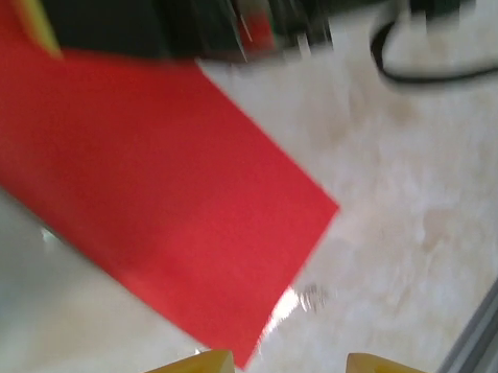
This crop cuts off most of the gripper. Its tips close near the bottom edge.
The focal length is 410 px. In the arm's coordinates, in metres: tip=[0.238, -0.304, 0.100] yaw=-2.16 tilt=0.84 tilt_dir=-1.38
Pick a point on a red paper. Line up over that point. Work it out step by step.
Red paper: pixel (133, 157)
Going straight down, the gripper lands at: (152, 322)
Offset right in the picture ≈ -0.010 m
Offset up in the picture ≈ 0.065 m
Picture right, in the arm's axes = (cos(yaw), sin(yaw)) = (cos(-2.16), sin(-2.16)) = (-0.556, -0.831)
Picture up, in the arm's axes = (-sin(yaw), cos(yaw)) = (0.831, -0.556)
Move = offset right · picture right + offset up · picture up = -0.010 · (-0.556, -0.831) + 0.065 · (0.831, -0.556) = (0.060, -0.028) m
New position = tip + move = (0.238, -0.304) + (0.060, -0.028) = (0.298, -0.332) m
Distance to move = √(0.060² + (-0.028)²) = 0.066 m
Lined up to begin with (within 0.02 m)? 0.066 ≥ 0.02, so no
